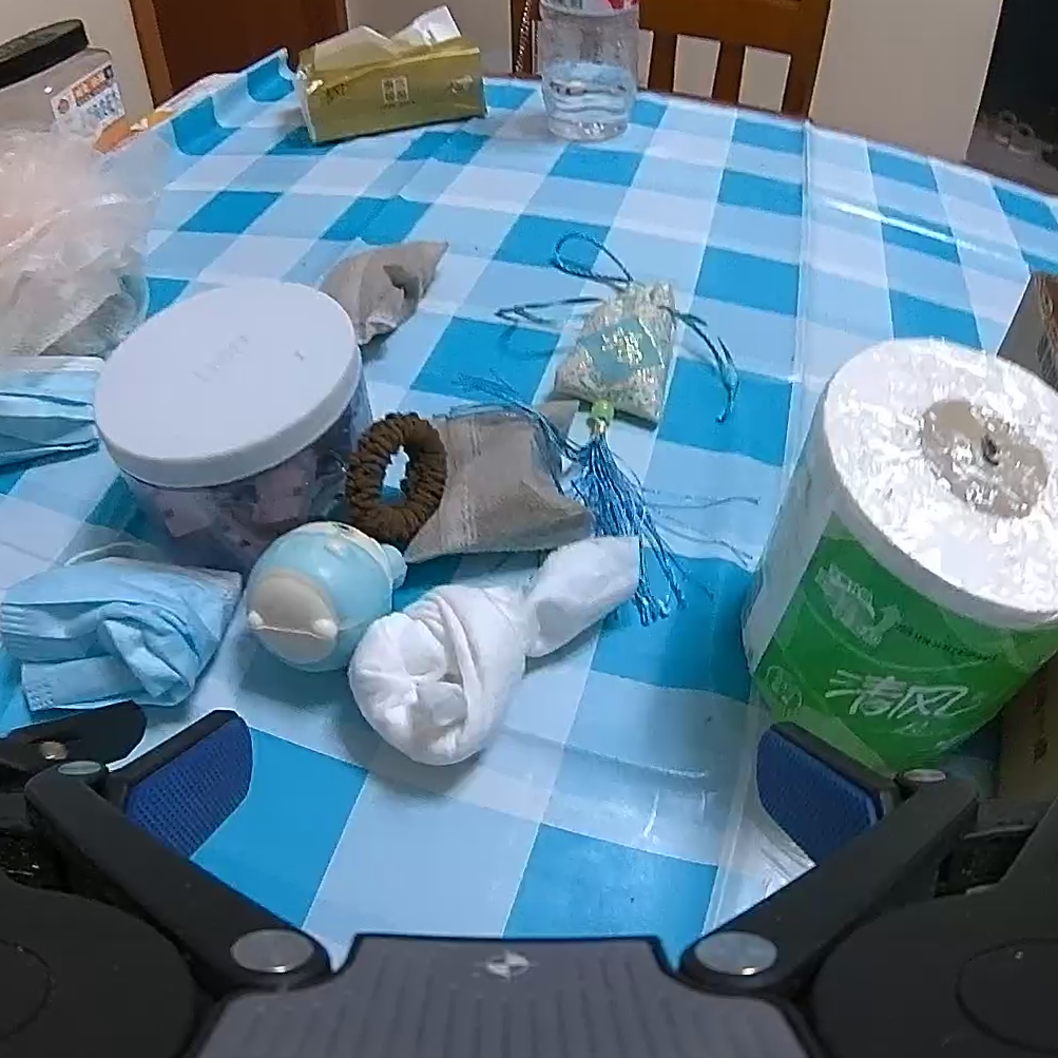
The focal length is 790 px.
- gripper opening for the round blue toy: 1.6 inches
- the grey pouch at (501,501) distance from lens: 10.6 inches
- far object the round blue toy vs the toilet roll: The round blue toy
